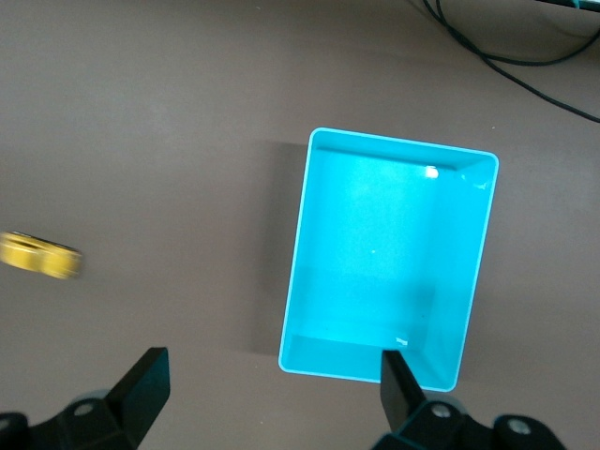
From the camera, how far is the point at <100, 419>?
The depth is 102 mm.

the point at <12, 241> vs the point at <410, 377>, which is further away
The point at <12, 241>, by depth.

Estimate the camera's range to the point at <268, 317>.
The camera is 575 mm from the point at <268, 317>.

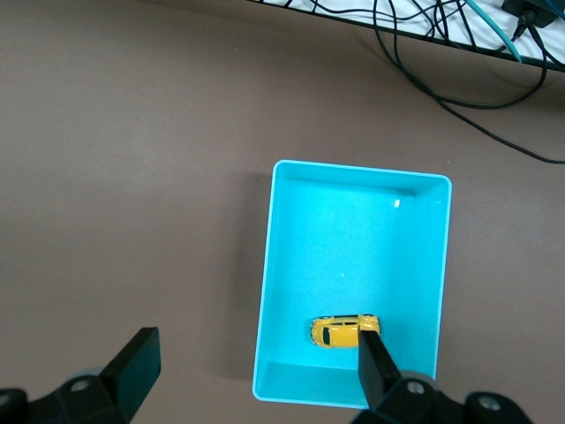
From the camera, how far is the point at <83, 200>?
The depth is 555 mm.

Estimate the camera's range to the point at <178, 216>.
The camera is 555 mm from the point at <178, 216>.

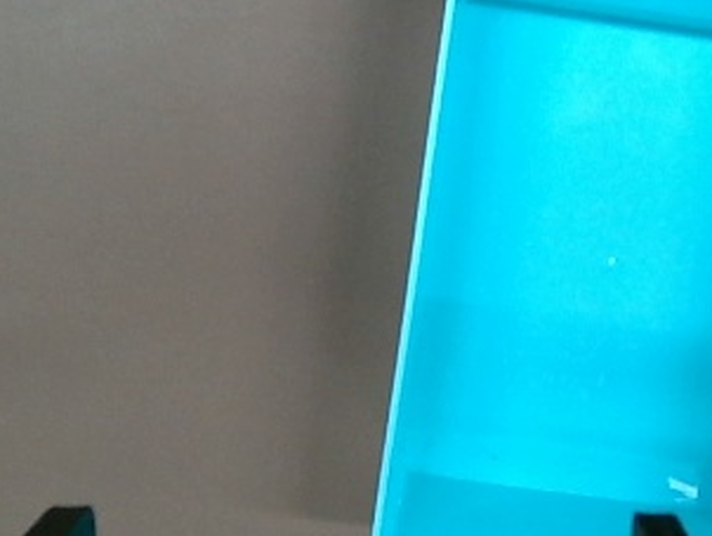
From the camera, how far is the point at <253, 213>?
The depth is 566 mm.

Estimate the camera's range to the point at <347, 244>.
The camera is 565 mm from the point at <347, 244>.

